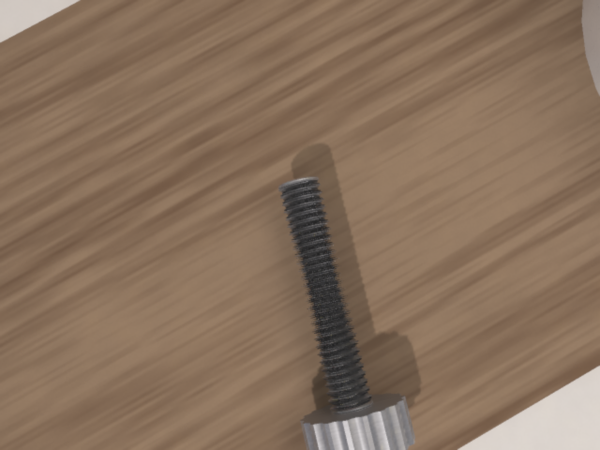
**What's the camera depth reading for the bolt near (337, 344) in centimetres?**
23.7 centimeters

**What's the camera depth reading for pixel (322, 437) in centimetres?**
22.6 centimeters

**What's the camera depth reading for pixel (350, 447) in centimetres?**
22.0 centimeters

**What's the camera depth reading for pixel (109, 320) in centimetres?**
26.2 centimeters

**What's the camera depth reading for pixel (337, 444) in centimetres?**
22.3 centimeters

**What's the camera depth reading for pixel (420, 419) in centimetres?**
25.8 centimeters

**Estimate how far from the lens pixel (306, 421) is. Report lengths in centimetres.**
23.6 centimeters

**How far back from the lens is pixel (590, 10) in centimetres?**
26.6 centimeters

